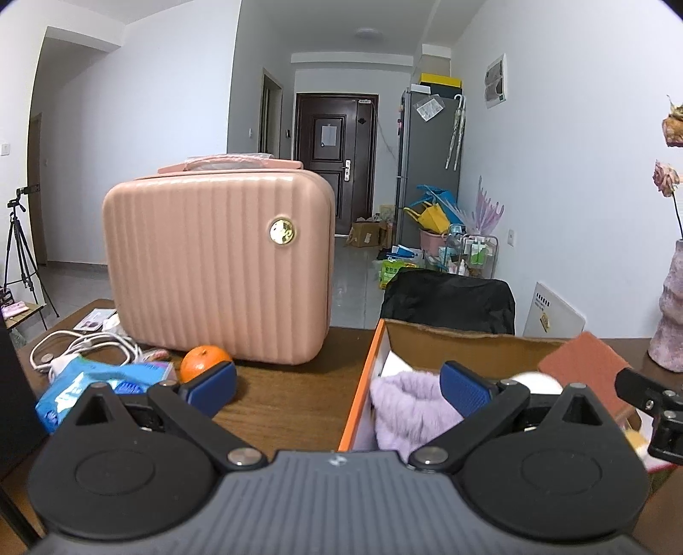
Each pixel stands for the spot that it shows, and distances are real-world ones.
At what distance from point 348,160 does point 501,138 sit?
2908 millimetres

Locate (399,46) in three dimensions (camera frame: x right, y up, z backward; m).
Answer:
(0.747, 2.983, -3.111)

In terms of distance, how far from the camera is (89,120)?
2.202 metres

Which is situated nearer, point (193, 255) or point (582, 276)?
point (193, 255)

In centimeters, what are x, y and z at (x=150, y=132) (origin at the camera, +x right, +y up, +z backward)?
(-168.4, 136.5, -225.4)

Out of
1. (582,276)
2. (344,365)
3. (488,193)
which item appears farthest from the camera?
(488,193)

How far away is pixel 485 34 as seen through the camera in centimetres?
170.3

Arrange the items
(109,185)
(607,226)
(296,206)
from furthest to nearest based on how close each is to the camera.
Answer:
(109,185), (607,226), (296,206)

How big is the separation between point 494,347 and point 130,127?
127.53 inches

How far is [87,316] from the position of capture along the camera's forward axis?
1.526ft

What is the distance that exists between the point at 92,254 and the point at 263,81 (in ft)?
8.623

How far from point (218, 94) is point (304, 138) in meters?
2.264

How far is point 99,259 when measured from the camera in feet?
8.988

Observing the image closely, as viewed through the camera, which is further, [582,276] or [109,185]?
[109,185]

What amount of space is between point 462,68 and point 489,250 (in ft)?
6.391

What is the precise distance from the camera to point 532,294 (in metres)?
1.371

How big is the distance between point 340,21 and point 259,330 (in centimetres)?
363.7

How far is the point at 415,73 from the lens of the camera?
3.392 m

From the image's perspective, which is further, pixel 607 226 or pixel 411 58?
pixel 411 58

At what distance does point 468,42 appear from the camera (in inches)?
81.51

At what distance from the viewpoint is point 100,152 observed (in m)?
2.325

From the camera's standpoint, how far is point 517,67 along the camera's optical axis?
4.366 ft

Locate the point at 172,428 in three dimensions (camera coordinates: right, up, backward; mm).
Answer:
(-45, -39, -72)
